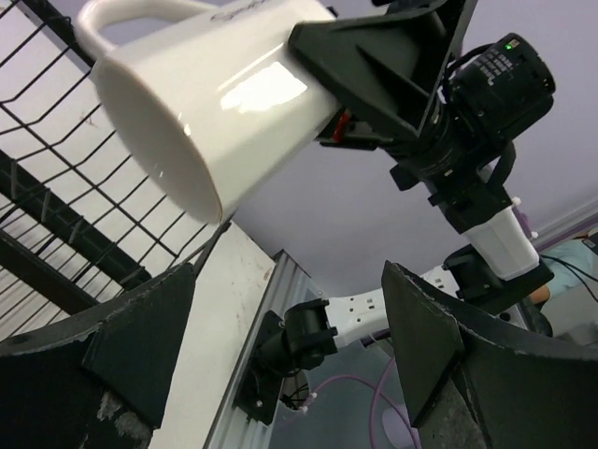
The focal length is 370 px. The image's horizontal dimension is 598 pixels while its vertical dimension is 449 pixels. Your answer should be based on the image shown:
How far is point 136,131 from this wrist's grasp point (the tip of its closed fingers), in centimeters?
10.1

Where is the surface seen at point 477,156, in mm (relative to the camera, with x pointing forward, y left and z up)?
(301, -144, 59)

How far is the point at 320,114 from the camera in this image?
0.18m

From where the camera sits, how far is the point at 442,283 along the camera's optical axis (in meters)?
0.52

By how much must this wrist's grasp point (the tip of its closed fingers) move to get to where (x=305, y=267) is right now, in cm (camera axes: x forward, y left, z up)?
(73.5, -0.9, -7.1)

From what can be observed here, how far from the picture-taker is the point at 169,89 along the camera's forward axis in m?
0.14

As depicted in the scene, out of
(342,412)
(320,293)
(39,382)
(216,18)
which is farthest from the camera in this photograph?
(320,293)

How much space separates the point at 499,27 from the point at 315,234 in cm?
51.9

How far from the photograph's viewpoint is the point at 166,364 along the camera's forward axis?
4.64 inches

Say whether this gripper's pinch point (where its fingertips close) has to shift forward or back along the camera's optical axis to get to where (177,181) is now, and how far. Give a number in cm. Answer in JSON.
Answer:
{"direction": "forward", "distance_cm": 2.7}

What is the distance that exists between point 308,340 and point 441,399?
45.2 cm

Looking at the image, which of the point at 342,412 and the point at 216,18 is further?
the point at 342,412

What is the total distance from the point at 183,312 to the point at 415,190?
0.69 m

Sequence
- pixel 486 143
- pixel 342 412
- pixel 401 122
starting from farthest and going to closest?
pixel 342 412
pixel 486 143
pixel 401 122

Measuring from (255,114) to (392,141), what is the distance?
14.1 cm

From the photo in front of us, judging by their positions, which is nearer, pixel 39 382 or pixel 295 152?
pixel 39 382

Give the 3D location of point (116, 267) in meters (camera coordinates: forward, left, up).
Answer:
(0.456, 0.238, -0.050)

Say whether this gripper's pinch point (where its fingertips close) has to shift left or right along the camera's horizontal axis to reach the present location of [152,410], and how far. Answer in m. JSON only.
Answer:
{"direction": "left", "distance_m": 0.037}

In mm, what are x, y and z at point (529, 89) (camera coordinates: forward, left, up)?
(257, -160, 98)

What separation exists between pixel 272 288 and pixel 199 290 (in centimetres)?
18.4

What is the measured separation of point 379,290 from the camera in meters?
0.55

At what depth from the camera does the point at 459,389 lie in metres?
0.08

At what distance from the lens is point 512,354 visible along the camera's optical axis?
0.197ft

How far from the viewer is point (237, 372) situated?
1.826 feet

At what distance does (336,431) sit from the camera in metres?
0.66

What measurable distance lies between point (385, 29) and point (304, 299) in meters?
0.69
